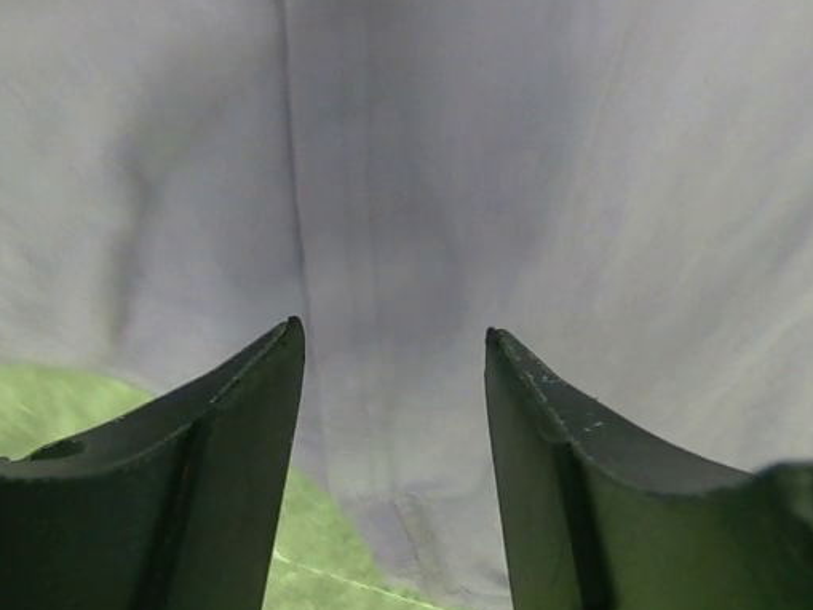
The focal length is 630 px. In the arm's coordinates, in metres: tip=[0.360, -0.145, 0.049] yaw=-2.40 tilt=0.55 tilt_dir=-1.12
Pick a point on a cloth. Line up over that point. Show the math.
Cloth: at (602, 118)
Spot straight below the gripper: (377, 283)
Gap right in the image ~ 0.064 m
Gap up in the image ~ 0.046 m
Image right, in the arm's axes = (cos(yaw), sin(yaw)) = (cos(-2.40), sin(-2.40)) = (-0.737, -0.675)
Image up, in the arm's axes = (-sin(yaw), cos(yaw)) = (0.675, -0.737)
Move = gap right * image right + gap up * image up = 0.064 * (-0.737, -0.675) + 0.046 * (0.675, -0.737) = (-0.016, -0.077) m
New position = tip + move = (0.360, -0.145) + (-0.016, -0.077) = (0.344, -0.222) m
Distance to move = sqrt((-0.016)**2 + (-0.077)**2) = 0.079 m
Lined up already (within 0.02 m)? 0.079 >= 0.02, so no
